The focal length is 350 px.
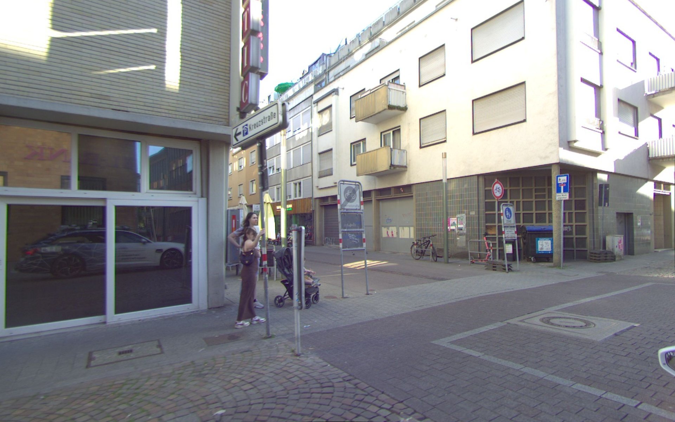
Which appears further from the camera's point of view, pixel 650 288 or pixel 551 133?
pixel 551 133

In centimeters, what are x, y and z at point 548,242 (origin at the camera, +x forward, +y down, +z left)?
(1368, 112, -823)

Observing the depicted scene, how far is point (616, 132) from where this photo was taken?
15535 millimetres

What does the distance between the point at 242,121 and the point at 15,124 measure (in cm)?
323

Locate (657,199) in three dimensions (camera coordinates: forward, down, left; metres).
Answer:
(19.69, -0.78, -18.06)

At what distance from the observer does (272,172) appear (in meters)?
34.7

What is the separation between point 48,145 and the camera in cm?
1374

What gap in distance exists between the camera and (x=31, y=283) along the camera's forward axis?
513 cm

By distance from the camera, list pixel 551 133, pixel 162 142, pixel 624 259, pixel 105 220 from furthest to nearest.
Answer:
pixel 624 259 → pixel 551 133 → pixel 162 142 → pixel 105 220

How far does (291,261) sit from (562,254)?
14335 millimetres

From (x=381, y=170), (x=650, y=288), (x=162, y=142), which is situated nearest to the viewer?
(x=162, y=142)

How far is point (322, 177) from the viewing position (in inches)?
1026

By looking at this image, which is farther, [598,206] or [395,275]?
[598,206]

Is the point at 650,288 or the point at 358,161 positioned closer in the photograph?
the point at 650,288

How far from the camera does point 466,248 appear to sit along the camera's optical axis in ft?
44.2

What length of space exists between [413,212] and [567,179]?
277 inches

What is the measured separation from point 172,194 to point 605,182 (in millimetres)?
17111

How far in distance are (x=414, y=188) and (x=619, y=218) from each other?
972 cm

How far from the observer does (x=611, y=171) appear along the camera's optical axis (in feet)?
50.3

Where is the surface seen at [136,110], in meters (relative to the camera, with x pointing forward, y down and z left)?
(5.68, -1.62, 3.34)

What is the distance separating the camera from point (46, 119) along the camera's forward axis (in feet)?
17.1

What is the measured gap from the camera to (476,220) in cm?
1529

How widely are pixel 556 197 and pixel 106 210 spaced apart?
43.6ft
